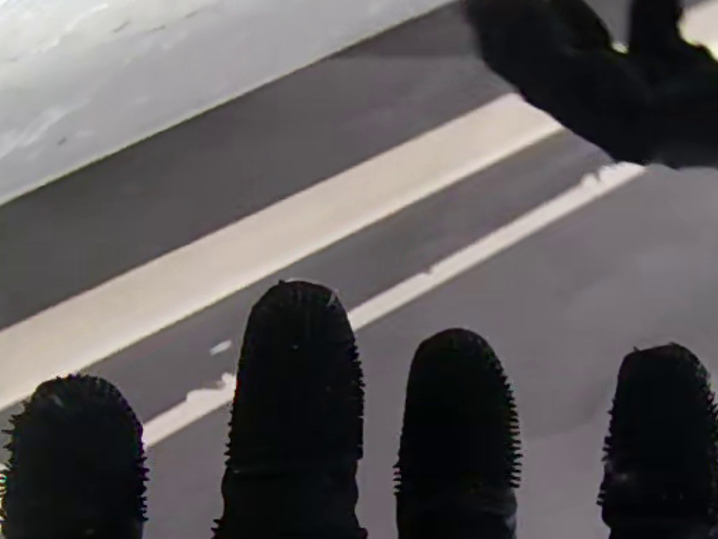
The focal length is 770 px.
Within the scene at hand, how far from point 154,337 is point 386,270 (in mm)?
162

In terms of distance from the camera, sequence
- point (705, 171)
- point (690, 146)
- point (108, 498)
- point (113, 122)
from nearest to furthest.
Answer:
point (108, 498), point (690, 146), point (113, 122), point (705, 171)

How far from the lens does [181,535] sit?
47.6 centimetres

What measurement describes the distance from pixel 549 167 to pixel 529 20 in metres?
0.41

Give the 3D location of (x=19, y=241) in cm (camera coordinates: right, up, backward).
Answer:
(-19.5, 1.4, -47.8)

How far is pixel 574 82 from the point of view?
0.657 ft

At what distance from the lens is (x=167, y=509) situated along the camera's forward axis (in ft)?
1.57

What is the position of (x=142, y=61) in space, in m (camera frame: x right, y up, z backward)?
(-0.102, 0.098, -0.398)

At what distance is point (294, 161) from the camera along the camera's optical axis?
0.54 metres

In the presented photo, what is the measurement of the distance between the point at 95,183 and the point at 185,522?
213mm

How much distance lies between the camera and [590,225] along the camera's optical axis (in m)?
0.61

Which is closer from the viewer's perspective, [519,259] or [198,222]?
[198,222]

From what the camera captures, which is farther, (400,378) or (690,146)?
(400,378)

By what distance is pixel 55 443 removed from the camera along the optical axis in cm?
10.5

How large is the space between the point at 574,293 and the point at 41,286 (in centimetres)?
37.2

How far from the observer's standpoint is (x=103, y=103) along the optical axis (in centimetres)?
42.2

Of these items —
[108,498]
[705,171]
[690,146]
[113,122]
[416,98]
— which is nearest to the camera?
[108,498]

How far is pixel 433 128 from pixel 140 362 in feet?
0.86

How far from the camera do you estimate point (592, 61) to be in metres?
0.20

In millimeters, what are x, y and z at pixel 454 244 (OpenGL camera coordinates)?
(72, 18, -570)

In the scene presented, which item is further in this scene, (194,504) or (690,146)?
(194,504)

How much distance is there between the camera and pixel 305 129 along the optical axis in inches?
21.51

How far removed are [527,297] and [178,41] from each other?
1.017 ft
